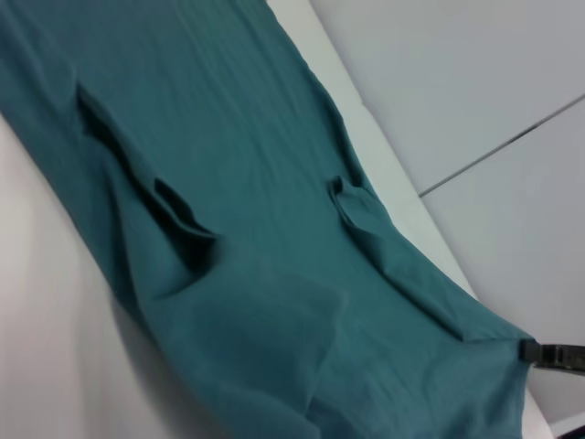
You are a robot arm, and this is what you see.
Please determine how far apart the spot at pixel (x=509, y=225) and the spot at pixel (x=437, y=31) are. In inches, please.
13.0 inches

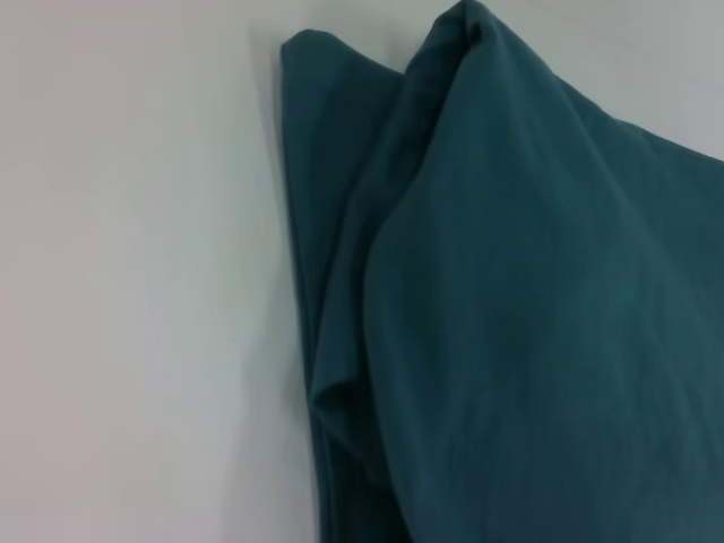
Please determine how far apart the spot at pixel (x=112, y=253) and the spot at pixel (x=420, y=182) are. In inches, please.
4.1 inches

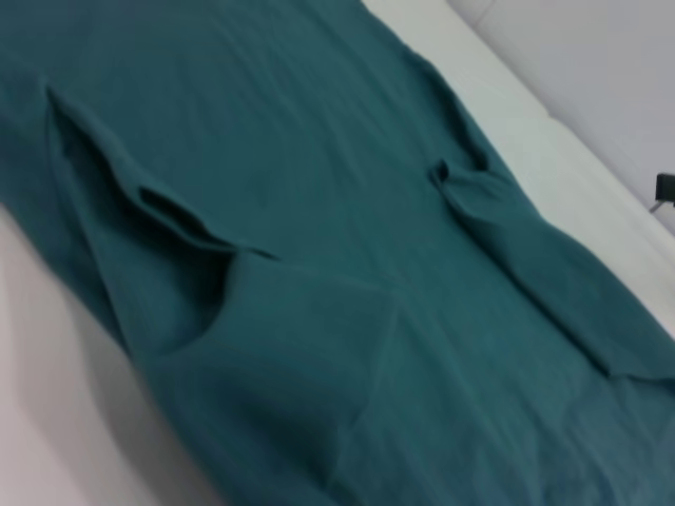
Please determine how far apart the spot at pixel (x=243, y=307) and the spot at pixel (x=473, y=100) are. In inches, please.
21.1 inches

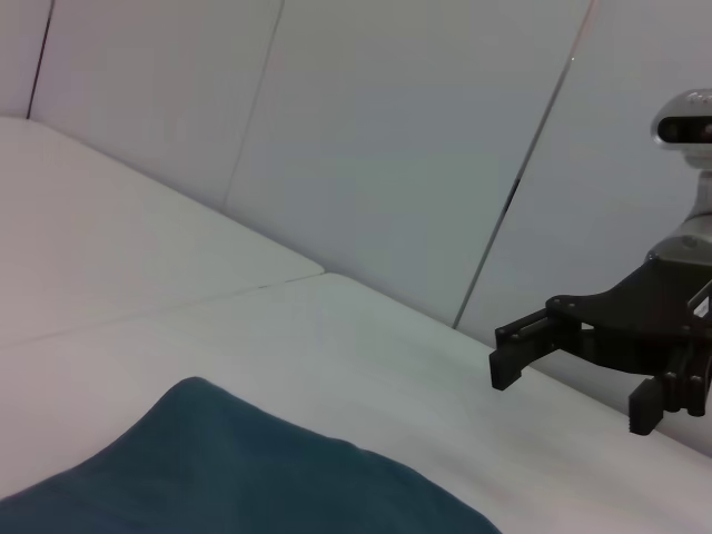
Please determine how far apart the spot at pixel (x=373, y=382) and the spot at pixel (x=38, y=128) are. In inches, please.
28.5 inches

